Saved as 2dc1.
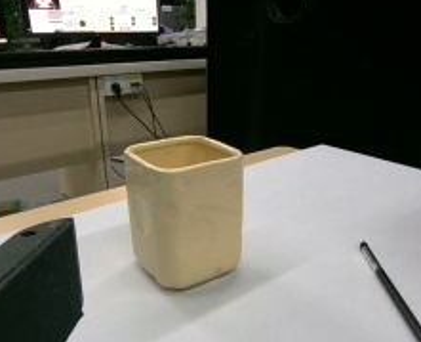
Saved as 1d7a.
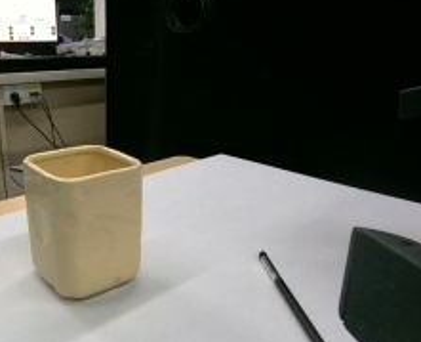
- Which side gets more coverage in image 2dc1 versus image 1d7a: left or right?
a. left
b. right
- a.
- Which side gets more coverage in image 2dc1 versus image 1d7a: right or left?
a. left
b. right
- a.
